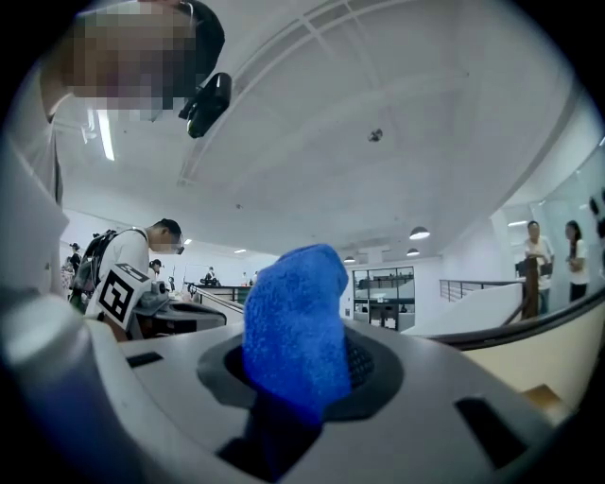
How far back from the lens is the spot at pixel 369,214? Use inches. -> 163.3
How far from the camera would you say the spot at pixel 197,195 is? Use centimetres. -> 301.7
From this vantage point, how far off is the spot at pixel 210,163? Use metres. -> 2.478
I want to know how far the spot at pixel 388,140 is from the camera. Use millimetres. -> 2003
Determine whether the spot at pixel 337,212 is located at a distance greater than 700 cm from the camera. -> no
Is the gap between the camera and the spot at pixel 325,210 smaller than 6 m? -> yes
